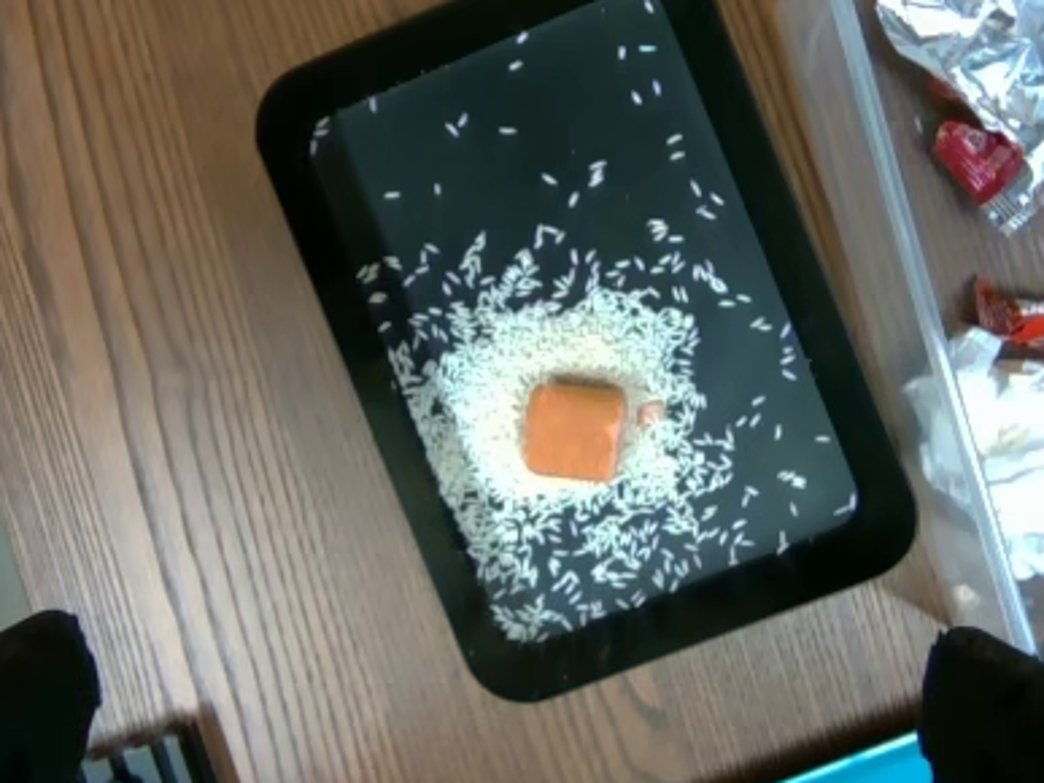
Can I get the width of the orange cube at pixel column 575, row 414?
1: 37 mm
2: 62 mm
1
